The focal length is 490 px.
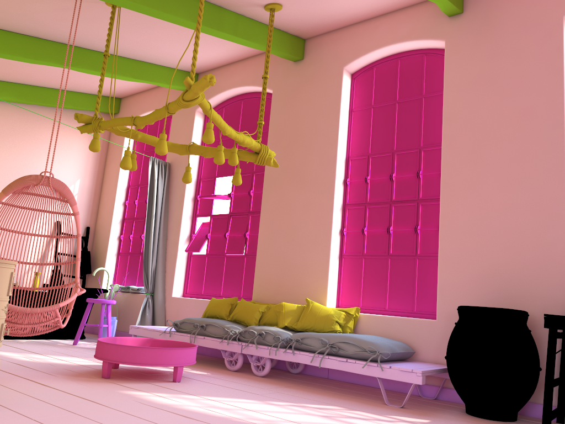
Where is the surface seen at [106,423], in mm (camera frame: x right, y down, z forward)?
(-951, 1115, 2649)

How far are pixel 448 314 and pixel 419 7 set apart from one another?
333cm

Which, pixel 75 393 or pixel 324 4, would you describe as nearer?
pixel 75 393

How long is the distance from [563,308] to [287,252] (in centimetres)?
291

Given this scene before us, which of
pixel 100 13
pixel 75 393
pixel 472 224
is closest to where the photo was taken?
pixel 75 393

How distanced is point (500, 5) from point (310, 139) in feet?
7.98

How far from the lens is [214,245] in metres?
6.95

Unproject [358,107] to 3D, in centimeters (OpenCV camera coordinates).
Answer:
(92, -132, 589)

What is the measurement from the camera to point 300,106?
6175 millimetres

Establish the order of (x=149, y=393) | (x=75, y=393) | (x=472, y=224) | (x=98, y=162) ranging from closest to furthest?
(x=75, y=393), (x=149, y=393), (x=472, y=224), (x=98, y=162)

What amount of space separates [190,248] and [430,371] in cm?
409

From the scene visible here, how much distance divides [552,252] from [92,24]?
5130 mm

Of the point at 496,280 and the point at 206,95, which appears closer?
the point at 496,280

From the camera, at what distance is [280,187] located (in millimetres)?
6121

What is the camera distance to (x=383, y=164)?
5.55 m

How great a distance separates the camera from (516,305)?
423 centimetres

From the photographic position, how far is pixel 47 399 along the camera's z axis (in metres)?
3.09

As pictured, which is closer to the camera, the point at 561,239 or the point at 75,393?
the point at 75,393

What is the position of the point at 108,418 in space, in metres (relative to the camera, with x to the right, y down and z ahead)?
(-0.98, 1.13, 2.77)

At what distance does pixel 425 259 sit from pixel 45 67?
5609 millimetres

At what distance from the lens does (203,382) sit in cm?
422

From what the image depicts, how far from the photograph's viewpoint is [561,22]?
4462mm

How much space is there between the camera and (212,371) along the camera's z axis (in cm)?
495
